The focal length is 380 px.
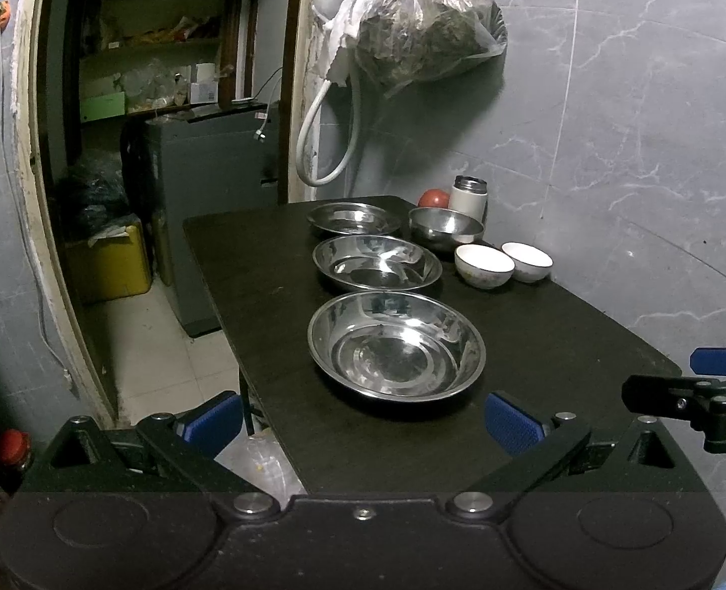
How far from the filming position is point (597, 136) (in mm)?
432

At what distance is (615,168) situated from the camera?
1.386 feet

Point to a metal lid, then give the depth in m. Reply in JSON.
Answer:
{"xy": [471, 184], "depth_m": 0.617}

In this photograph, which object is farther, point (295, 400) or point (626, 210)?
point (626, 210)

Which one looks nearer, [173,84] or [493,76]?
[493,76]

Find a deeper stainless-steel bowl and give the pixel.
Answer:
(445, 228)

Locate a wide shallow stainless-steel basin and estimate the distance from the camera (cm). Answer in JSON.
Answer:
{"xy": [396, 346], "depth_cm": 36.7}

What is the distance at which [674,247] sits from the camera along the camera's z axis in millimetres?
371

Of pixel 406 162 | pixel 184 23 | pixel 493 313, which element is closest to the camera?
pixel 493 313

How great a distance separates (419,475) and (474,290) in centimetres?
30.6

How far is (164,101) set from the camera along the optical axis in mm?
1598

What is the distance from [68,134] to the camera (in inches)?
52.06

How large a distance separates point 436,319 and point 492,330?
0.083 m

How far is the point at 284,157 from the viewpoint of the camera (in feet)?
3.320

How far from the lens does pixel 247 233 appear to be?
1.957ft

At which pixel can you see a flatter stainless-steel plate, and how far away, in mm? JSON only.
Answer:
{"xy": [352, 218], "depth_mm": 663}

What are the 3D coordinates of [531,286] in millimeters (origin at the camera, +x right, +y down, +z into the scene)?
(255, -14, 528)

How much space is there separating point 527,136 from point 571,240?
186mm

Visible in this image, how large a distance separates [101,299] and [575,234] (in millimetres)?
1961

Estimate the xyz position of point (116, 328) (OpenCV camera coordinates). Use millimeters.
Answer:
(-1120, 144, 1431)

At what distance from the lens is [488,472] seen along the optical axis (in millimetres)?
251
